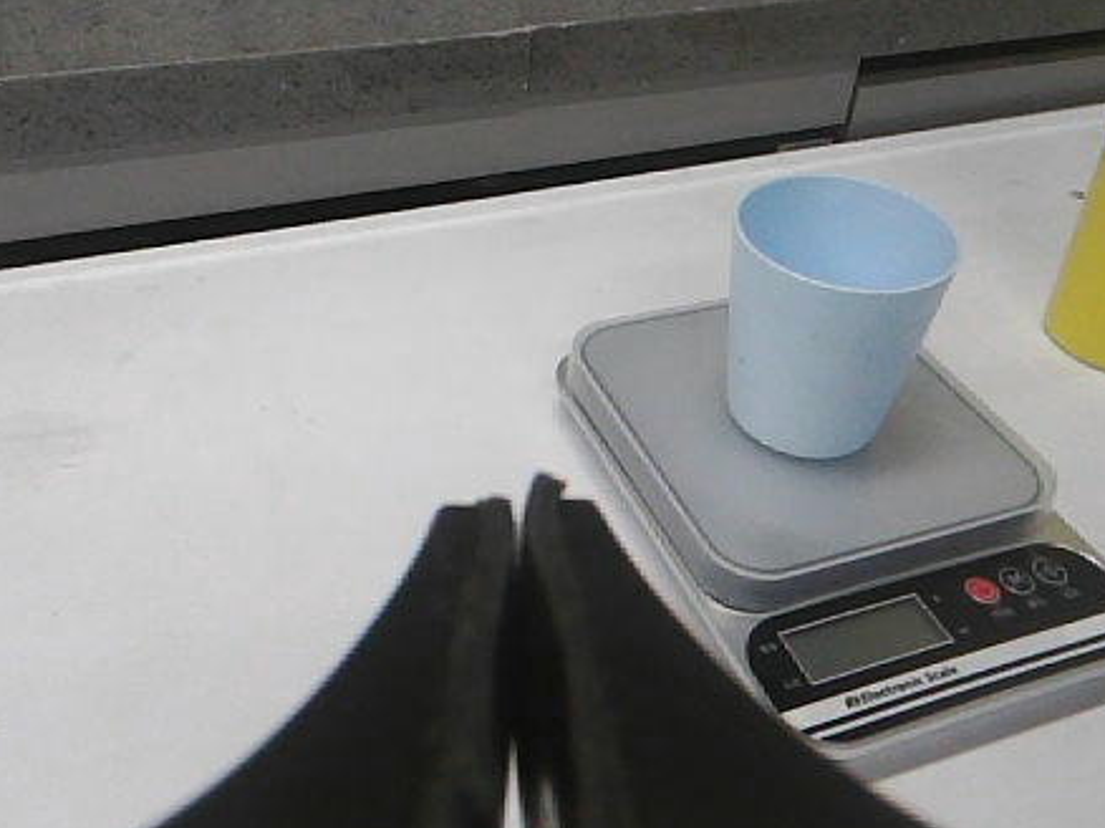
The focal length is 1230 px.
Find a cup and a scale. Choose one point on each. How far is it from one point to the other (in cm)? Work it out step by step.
Cup: at (841, 258), depth ≈ 45.9 cm
Scale: at (901, 594), depth ≈ 41.8 cm
Gap in the image plane ≈ 11.5 cm
Depth gap = 45.9 − 41.8 = 4.1 cm
Total distance = √(gap in the image plane² + depth gap²) = √(11.5² + 4.1²) = 12.2 cm
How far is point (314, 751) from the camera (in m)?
0.074
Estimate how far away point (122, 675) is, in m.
0.399
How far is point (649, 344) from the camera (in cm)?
50.1
